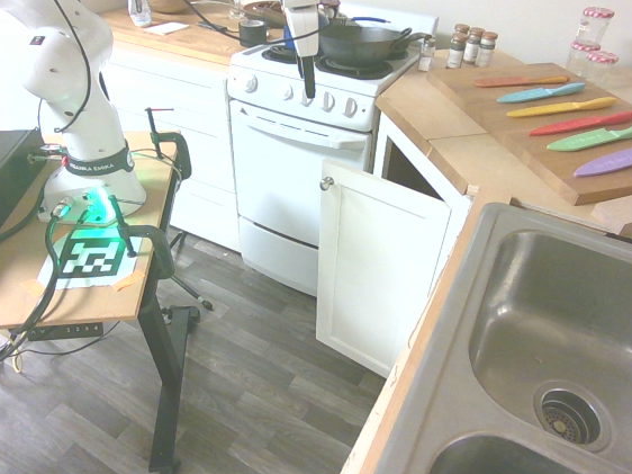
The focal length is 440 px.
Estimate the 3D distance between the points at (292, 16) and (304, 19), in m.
0.020
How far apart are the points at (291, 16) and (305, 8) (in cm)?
2.7
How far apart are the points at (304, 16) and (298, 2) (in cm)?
2.2
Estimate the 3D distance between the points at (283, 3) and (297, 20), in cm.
3.4
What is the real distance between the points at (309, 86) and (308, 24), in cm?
13.7
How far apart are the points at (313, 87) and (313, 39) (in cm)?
11.7
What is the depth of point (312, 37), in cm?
76.2
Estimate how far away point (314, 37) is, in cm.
76.3
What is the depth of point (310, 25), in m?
0.751
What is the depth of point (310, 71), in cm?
84.3
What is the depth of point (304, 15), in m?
0.744
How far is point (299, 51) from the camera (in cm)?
77.3
